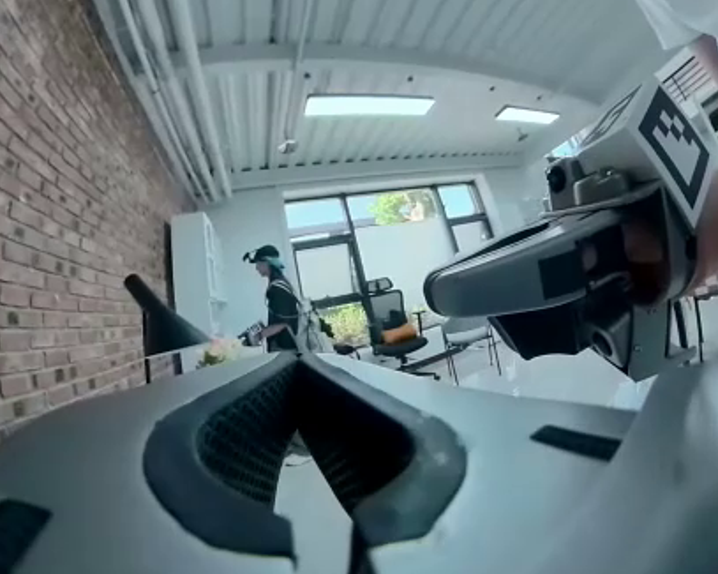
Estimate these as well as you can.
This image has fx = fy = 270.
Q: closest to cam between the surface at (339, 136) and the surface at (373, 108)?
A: the surface at (373, 108)
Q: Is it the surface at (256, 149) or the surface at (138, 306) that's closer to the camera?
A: the surface at (138, 306)
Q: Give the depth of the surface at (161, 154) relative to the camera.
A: 1.59 metres
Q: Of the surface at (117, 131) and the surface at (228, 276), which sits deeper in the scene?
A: the surface at (228, 276)
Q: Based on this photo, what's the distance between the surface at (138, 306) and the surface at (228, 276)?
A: 1.94 metres
